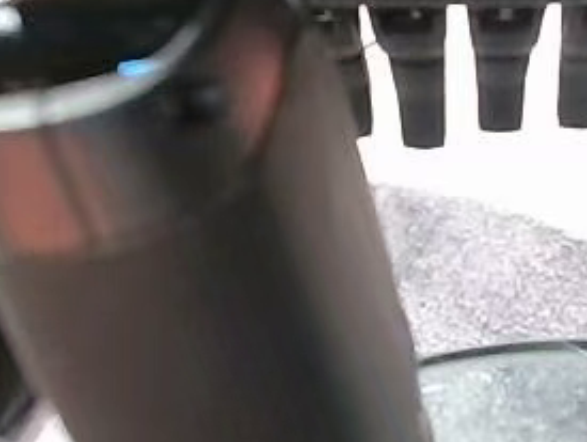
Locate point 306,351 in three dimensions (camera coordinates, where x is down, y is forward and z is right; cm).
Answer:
(1.1, 5.6, 0.1)

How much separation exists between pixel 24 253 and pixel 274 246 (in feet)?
0.055

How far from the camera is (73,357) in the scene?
54mm

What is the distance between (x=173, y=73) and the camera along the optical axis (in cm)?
4.7

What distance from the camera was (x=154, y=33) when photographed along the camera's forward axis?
0.051m

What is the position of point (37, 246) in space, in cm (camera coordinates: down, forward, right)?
(0.2, 4.9, -1.7)

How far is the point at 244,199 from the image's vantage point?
50mm

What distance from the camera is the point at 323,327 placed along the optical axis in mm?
57

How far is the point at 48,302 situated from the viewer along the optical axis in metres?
0.052

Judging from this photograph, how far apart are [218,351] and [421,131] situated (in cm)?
12.4

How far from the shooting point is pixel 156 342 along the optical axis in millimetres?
53

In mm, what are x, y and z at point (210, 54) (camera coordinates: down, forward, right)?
(-12, 48, -6)

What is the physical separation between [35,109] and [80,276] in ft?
0.038

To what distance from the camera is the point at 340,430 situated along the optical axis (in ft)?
0.197

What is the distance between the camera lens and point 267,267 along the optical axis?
53mm

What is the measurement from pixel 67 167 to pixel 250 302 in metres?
0.016
